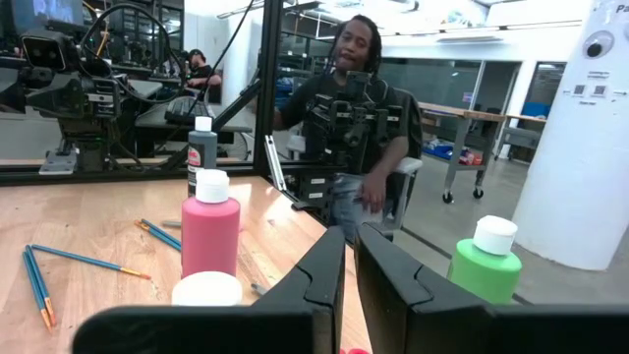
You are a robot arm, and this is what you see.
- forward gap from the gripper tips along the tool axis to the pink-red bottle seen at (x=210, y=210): 141 millimetres
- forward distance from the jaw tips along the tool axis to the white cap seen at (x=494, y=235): 118 millimetres
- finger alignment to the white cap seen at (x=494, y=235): 126 millimetres to the right; 67 millimetres down
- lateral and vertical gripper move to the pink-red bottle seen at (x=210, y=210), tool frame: 98 millimetres to the left; 58 millimetres down
